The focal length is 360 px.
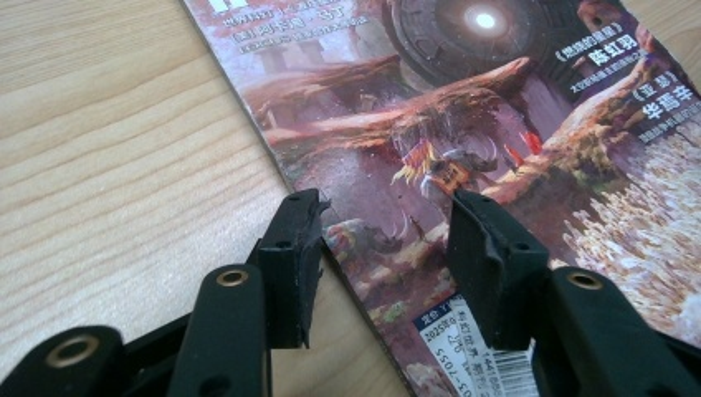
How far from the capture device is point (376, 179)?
10.6cm

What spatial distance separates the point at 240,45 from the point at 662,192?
0.537ft

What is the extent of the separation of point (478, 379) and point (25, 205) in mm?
134

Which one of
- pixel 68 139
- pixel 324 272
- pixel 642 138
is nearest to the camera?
pixel 324 272

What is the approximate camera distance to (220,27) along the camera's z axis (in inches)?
5.87

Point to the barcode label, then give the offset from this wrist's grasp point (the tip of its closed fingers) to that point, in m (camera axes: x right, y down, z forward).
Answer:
[486,366], offset (0.022, 0.032, -0.029)

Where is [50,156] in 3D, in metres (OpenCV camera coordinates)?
(-0.097, -0.014, 0.114)

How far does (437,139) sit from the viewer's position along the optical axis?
4.78 inches

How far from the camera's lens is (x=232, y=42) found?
145 mm

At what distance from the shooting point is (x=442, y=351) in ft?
0.277

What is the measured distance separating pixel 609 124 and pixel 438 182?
0.281ft

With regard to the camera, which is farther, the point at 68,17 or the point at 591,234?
the point at 68,17

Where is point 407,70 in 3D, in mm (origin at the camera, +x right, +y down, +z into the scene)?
(22, -51, 141)

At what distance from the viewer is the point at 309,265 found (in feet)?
0.269

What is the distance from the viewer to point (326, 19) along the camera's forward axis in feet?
0.498

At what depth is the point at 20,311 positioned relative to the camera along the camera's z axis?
0.092 metres

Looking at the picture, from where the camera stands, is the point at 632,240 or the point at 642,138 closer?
the point at 632,240

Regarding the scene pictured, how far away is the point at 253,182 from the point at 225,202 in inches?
0.44
